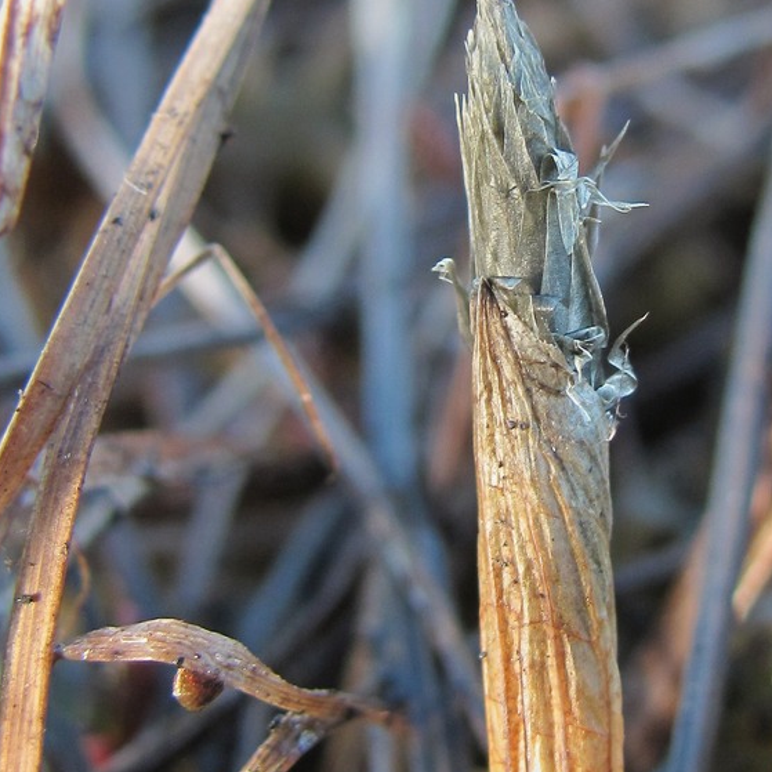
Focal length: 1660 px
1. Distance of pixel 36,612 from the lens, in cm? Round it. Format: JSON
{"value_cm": 7}
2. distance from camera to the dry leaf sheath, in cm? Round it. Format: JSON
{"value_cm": 7}
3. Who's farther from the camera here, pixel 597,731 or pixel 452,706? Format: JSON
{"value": "pixel 452,706"}
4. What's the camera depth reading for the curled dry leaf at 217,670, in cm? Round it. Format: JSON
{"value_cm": 7}
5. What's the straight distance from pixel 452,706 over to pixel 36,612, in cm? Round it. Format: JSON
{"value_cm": 3}
